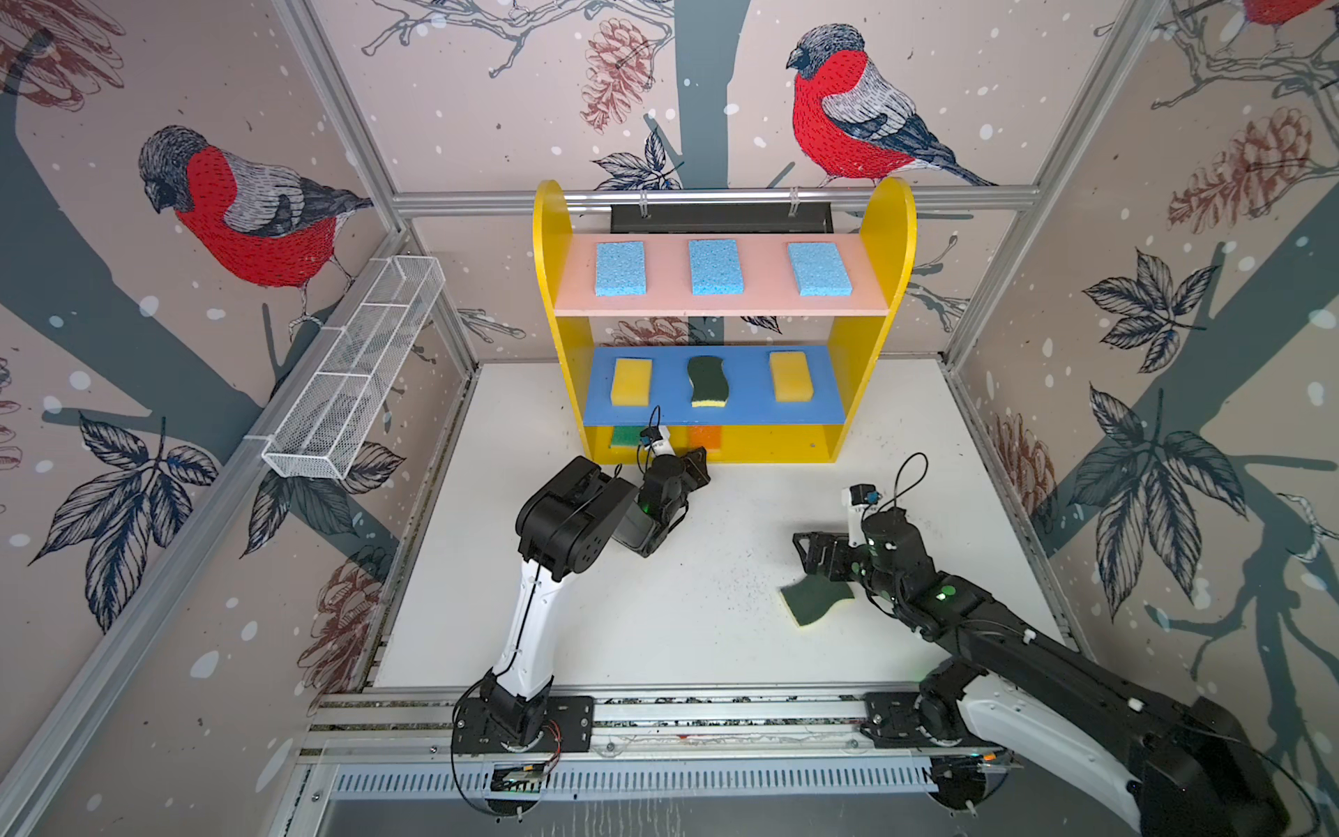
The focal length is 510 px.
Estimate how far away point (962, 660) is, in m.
0.593
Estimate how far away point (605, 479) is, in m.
0.658
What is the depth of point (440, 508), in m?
0.996
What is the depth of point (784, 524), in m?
0.953
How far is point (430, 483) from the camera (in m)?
1.079
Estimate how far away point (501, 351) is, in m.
1.256
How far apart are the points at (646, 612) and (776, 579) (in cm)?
23.3
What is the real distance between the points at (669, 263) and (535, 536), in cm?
45.8
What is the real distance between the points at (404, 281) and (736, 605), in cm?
83.9
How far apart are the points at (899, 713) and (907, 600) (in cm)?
24.4
